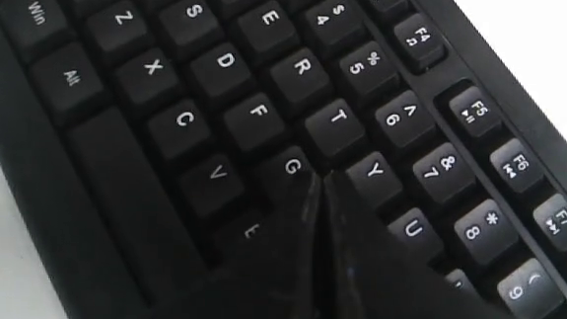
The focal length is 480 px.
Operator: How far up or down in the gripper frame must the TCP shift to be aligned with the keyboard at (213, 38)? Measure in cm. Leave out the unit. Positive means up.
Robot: 4
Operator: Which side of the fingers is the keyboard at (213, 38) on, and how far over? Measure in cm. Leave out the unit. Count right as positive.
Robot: -3
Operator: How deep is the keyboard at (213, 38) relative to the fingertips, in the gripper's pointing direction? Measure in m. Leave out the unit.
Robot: 0.05
